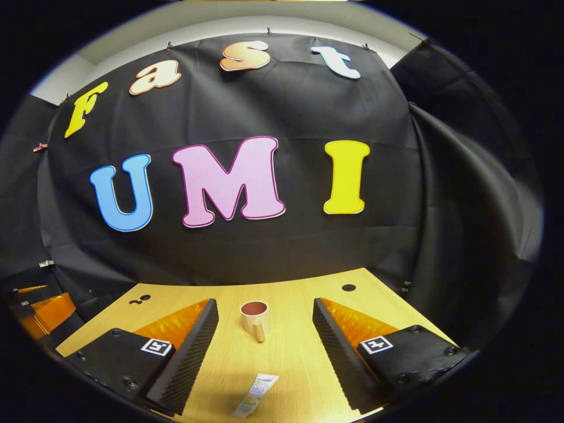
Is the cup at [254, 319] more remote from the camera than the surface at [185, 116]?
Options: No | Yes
No
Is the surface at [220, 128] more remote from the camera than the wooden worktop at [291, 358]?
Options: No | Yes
Yes
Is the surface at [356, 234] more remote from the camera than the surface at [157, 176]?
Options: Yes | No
Yes
